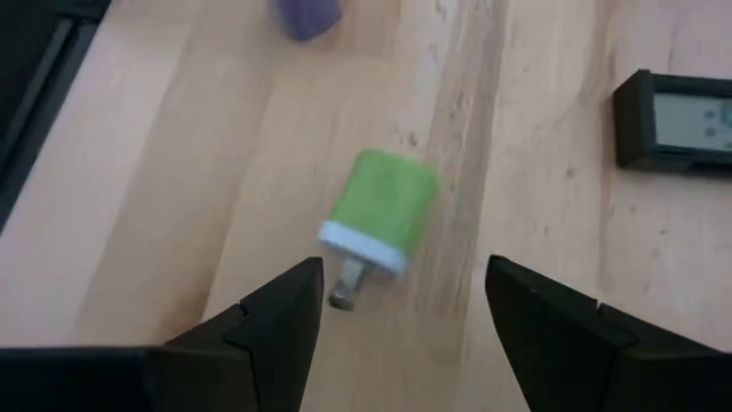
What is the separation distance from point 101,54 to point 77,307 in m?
0.112

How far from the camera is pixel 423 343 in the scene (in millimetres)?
129

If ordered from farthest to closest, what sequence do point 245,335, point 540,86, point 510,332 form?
point 540,86 > point 510,332 > point 245,335

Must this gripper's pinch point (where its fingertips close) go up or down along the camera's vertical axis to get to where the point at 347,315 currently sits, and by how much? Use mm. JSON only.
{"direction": "down", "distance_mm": 20}

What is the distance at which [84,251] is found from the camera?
143mm

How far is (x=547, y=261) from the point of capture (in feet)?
0.440

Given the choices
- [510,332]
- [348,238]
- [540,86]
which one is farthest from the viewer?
[540,86]

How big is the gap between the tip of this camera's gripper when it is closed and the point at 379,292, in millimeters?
28

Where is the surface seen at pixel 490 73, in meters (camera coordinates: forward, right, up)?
(0.156, 0.052, 0.056)

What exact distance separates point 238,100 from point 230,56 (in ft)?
0.075

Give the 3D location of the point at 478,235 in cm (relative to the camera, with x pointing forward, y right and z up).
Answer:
(13.8, 4.1, -1.0)

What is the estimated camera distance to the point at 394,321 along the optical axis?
13.1cm

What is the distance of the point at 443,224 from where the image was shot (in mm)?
140

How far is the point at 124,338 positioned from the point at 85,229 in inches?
1.84

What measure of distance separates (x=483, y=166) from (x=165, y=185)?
0.127m

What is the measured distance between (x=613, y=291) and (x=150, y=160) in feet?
0.606

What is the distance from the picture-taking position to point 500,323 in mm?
95

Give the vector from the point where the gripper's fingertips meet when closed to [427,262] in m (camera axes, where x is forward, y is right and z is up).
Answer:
(0.027, 0.011, -0.002)

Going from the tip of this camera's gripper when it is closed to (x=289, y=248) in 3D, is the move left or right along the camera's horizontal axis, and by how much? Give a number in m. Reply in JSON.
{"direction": "left", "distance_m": 0.040}

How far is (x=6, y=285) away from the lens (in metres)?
0.141

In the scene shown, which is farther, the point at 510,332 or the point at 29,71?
the point at 29,71

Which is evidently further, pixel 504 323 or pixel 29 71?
pixel 29 71

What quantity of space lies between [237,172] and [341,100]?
0.171 feet

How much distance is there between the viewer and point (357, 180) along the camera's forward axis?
12.6cm

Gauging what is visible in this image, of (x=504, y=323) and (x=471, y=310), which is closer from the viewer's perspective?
(x=504, y=323)

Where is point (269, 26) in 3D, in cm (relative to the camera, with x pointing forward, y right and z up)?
(16.7, -4.4, 8.2)

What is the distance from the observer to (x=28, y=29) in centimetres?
17.3
